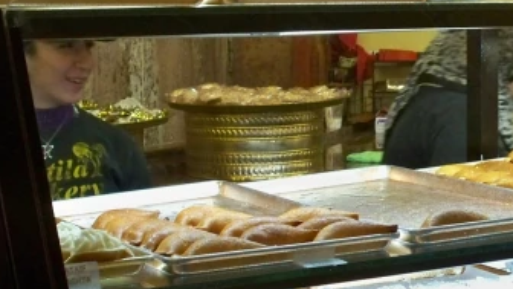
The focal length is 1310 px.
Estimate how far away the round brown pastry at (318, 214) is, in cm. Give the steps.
Edges: (277, 216), (358, 216)
Physical span ≈ 13.3 cm
Apparent span = 358 - 277 = 81 px
Distance = focal length * physical span / apparent span = 1310 * 13.3 / 81 = 215.1 cm
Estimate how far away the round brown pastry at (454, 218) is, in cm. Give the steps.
Edges: (422, 223), (486, 216)
Physical span ≈ 11.0 cm
Apparent span = sqrt((486 - 422)^2 + (223 - 216)^2) = 64 px
Distance = focal length * physical span / apparent span = 1310 * 11.0 / 64 = 225.2 cm
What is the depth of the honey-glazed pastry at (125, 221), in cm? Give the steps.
Edges: (96, 217), (159, 217)
Physical span ≈ 10.0 cm
Apparent span = 159 - 96 = 63 px
Distance = focal length * physical span / apparent span = 1310 * 10.0 / 63 = 207.9 cm
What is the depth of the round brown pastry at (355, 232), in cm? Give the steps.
Edges: (316, 234), (397, 226)
Physical span ≈ 12.8 cm
Apparent span = sqrt((397 - 316)^2 + (234 - 226)^2) = 81 px
Distance = focal length * physical span / apparent span = 1310 * 12.8 / 81 = 207.0 cm
